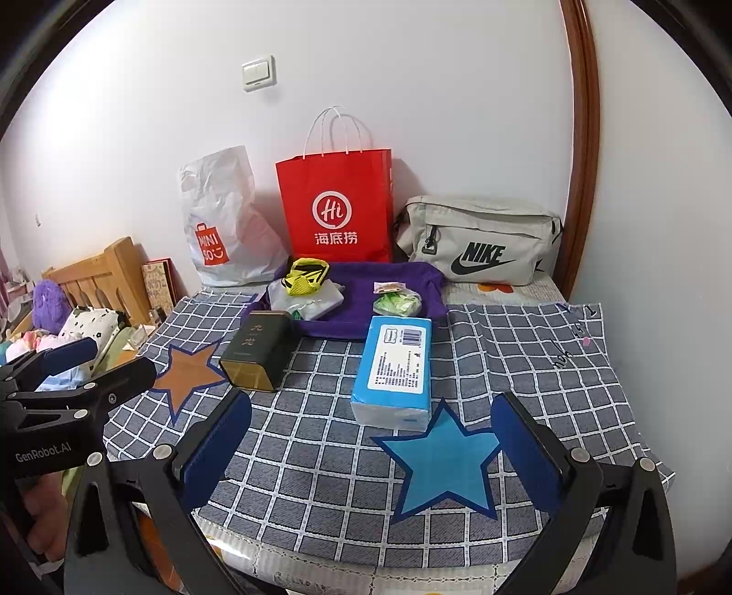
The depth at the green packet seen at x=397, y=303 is 19.7 in.
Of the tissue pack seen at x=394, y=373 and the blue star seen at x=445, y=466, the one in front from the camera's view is the blue star.
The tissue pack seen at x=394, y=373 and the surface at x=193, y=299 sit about 21.3 in from each other.
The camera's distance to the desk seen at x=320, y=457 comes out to 11.8 in.
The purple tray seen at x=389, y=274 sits 23.7 in from the camera.
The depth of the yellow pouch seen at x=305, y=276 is 19.1 in.
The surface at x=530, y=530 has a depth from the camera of 7.7 in.
